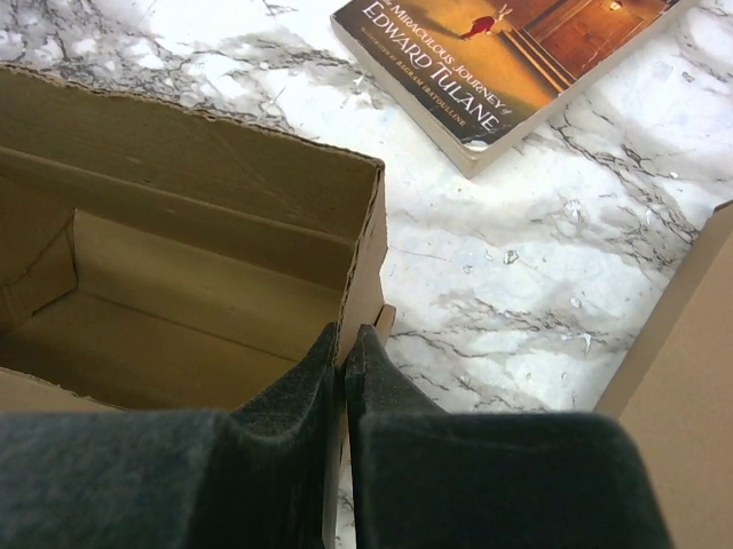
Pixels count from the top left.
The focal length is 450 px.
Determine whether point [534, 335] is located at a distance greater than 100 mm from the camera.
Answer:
yes
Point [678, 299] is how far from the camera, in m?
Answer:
0.216 m
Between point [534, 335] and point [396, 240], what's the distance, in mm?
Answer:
89 mm
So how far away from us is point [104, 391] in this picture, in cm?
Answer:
21.3 cm
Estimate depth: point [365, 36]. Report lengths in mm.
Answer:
259 mm
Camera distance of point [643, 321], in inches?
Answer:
9.3 in
